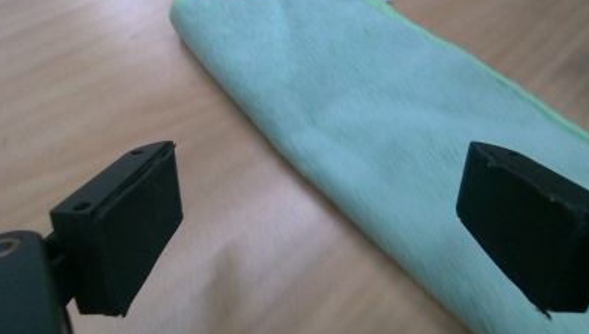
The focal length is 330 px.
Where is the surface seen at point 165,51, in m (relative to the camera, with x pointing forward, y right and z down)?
(0.190, -0.076, -0.068)

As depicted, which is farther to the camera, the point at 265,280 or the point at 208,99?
the point at 208,99

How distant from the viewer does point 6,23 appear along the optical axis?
0.199 m

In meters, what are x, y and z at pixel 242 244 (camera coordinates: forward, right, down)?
(0.138, -0.022, 0.033)

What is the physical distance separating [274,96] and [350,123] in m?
0.042

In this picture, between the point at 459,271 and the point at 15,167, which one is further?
the point at 15,167

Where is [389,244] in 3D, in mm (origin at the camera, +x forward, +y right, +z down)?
(136, 40, 33)

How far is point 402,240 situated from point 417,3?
0.548ft

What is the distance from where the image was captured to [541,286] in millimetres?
69

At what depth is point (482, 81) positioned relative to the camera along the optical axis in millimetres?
172

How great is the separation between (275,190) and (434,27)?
0.498ft

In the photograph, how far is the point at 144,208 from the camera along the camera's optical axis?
7.7cm

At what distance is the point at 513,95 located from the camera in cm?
17.0

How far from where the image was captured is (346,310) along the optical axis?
12.6 cm

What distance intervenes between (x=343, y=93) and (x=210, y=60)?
0.075 m

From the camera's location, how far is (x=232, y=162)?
0.156 metres

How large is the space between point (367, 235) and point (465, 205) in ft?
0.175

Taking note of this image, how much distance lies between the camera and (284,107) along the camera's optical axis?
6.54 inches

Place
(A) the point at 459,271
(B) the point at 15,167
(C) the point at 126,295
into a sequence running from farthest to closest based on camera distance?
(B) the point at 15,167 → (A) the point at 459,271 → (C) the point at 126,295

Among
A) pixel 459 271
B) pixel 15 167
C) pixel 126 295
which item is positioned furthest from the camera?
pixel 15 167

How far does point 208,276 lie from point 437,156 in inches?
4.57

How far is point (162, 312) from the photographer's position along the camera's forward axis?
0.125m

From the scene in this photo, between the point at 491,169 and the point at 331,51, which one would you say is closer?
the point at 491,169
